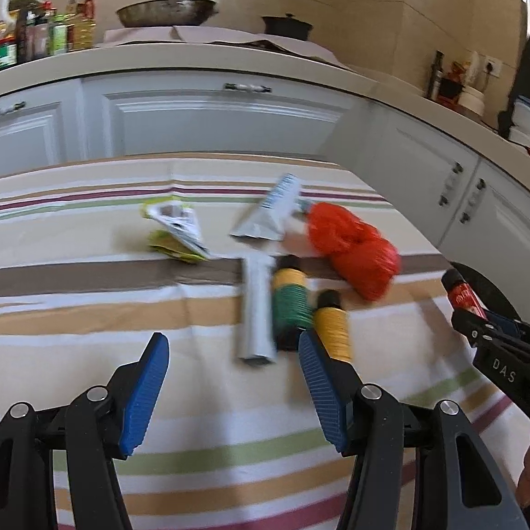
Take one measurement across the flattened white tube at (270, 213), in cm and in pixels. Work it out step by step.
True span ≈ 3.2 cm
Opposite edges: (259, 202), (285, 227)
Apparent span = sqrt((285 - 259)^2 + (227 - 202)^2) = 36 px
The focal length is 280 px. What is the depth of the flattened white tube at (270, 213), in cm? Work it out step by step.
Depth = focal length * true span / apparent span = 280 * 3.2 / 36 = 24.9 cm
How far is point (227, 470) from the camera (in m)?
0.107
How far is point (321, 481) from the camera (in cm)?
10.4
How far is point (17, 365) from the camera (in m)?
0.126
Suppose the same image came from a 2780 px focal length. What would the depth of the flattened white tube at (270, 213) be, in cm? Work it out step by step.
Depth = focal length * true span / apparent span = 2780 * 3.2 / 36 = 247.1 cm
